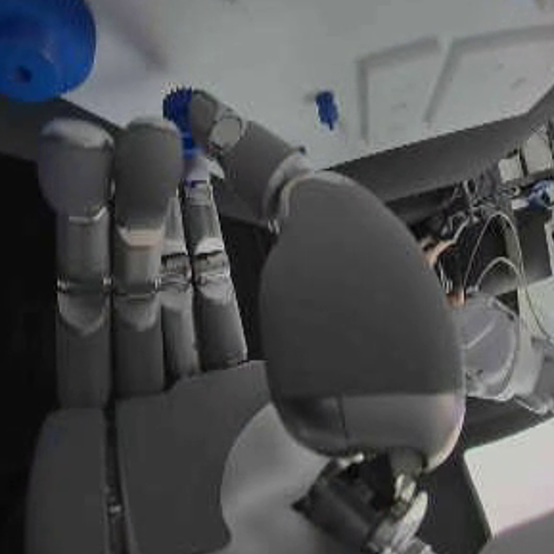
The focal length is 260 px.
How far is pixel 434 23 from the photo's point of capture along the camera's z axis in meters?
0.099

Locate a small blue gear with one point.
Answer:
(184, 106)

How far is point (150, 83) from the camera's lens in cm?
11.2

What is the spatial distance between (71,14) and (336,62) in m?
0.136

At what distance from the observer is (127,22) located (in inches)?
2.87

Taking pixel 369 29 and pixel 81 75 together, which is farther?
pixel 369 29

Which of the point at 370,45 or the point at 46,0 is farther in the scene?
the point at 370,45

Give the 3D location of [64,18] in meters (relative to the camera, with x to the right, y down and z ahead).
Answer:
(-0.074, -0.070, 0.050)

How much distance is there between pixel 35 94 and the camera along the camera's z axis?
2.61 inches

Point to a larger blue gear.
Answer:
(27,31)

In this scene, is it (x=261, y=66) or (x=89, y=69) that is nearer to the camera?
(x=89, y=69)

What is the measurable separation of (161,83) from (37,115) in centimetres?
10.1

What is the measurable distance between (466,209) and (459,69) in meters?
1.226

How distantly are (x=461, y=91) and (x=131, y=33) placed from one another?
23.1 centimetres

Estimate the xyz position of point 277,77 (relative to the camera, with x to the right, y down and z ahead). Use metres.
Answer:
(0.002, -0.093, 0.133)

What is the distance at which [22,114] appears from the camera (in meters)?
0.102

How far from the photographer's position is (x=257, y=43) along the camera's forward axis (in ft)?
0.344

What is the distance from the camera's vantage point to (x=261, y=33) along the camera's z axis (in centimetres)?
9.9

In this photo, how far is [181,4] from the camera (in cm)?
7.4
